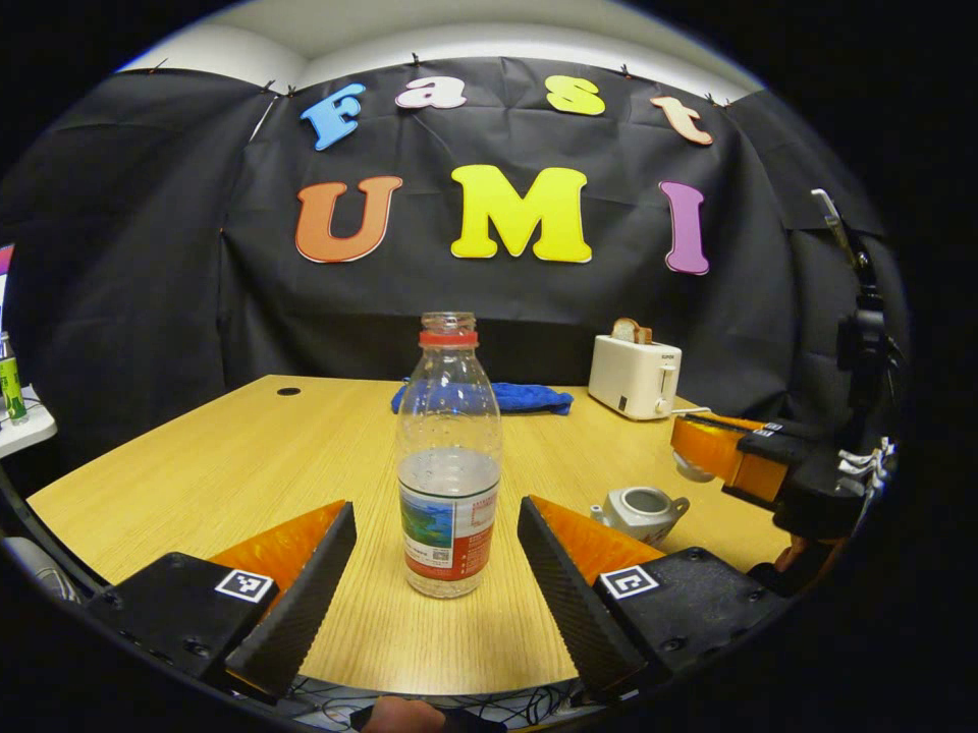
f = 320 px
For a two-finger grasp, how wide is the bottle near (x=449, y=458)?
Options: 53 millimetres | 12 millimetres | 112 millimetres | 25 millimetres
53 millimetres
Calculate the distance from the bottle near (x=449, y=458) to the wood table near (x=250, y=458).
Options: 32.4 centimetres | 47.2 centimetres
32.4 centimetres
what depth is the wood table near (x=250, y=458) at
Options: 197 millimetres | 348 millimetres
348 millimetres
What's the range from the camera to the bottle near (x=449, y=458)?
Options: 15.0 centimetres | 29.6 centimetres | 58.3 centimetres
15.0 centimetres
